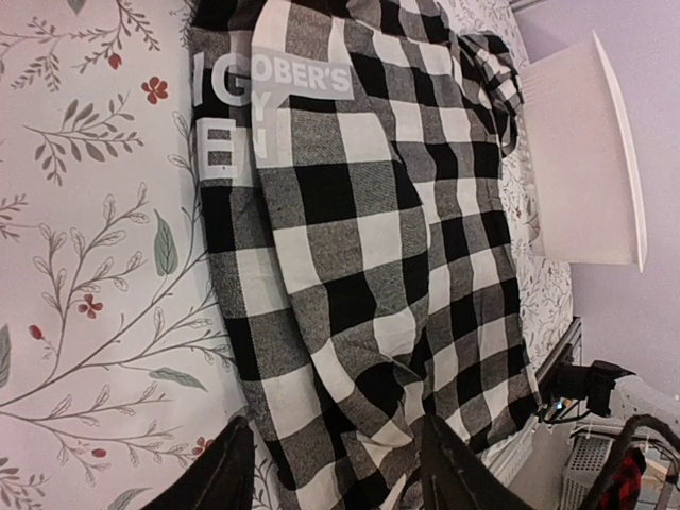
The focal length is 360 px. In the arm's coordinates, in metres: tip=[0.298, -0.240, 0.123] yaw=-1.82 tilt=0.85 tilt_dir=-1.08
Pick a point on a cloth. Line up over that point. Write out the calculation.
Cloth: at (359, 241)
Where the gripper would land: (198, 358)
Offset right in the picture ~ 0.096 m
Offset up in the picture ~ 0.069 m
Picture right, in the arm's axes = (cos(yaw), sin(yaw)) = (cos(-1.82), sin(-1.82)) = (-0.247, -0.969)
Picture up, in the arm's axes = (-sin(yaw), cos(yaw)) = (0.969, -0.247)
Move = offset right * picture right + offset up * picture up = 0.096 * (-0.247, -0.969) + 0.069 * (0.969, -0.247) = (0.043, -0.110) m
New position = tip + move = (0.298, -0.240) + (0.043, -0.110) = (0.341, -0.350) m
Distance to move = sqrt(0.043**2 + (-0.110)**2) = 0.118 m
Lined up already (within 0.02 m)? 0.118 >= 0.02, so no
